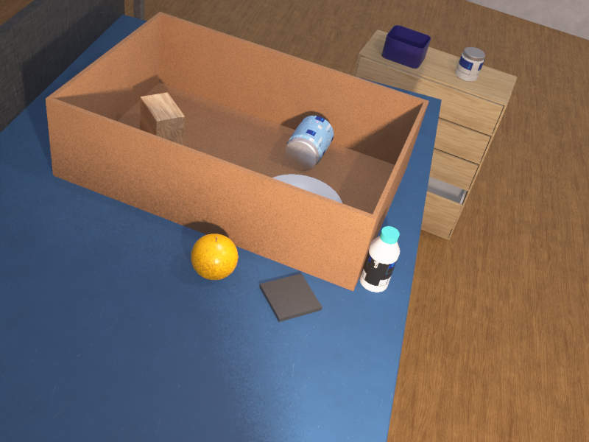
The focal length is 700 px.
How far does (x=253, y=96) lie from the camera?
151.6cm

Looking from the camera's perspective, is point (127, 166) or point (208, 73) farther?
point (208, 73)

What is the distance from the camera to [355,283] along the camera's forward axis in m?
1.19

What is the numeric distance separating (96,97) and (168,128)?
148mm

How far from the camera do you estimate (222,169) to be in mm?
1143

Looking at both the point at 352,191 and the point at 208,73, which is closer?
the point at 352,191

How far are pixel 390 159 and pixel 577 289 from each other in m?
1.52

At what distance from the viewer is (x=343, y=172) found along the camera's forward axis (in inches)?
56.91

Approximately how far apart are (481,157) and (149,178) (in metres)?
1.56

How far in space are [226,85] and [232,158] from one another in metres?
0.20

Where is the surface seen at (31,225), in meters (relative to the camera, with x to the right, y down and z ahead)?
(-0.454, 0.008, 1.200)

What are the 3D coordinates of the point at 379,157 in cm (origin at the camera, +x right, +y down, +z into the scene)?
(18.3, -13.7, 149.4)

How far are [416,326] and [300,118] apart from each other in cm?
114.0

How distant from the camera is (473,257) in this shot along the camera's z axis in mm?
2705

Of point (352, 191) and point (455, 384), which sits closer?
point (352, 191)

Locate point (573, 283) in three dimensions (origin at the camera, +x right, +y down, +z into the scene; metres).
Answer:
(1.076, 0.243, 2.683)

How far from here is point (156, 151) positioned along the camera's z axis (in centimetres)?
117.1

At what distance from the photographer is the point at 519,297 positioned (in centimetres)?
258.3

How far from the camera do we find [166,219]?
1.26m

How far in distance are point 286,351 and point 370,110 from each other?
1.899 ft

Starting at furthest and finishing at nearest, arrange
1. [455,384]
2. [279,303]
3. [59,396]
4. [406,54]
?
[406,54] > [455,384] > [279,303] > [59,396]

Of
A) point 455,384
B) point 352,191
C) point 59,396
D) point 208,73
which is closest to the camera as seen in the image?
point 59,396

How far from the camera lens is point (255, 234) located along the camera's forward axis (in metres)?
1.21
